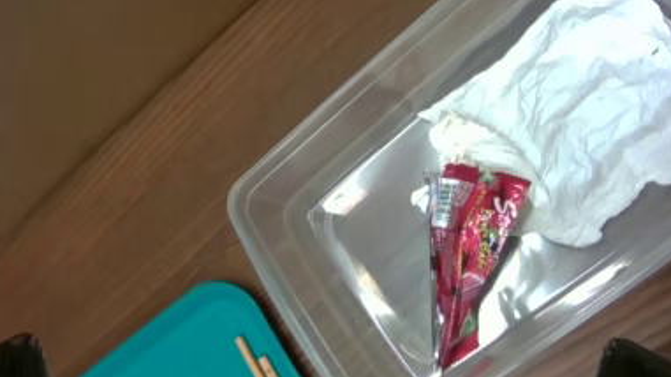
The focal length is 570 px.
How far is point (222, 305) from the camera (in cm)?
48.0
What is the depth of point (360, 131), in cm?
43.4
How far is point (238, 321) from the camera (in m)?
0.47
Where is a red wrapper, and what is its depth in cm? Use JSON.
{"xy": [478, 198], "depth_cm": 36.5}
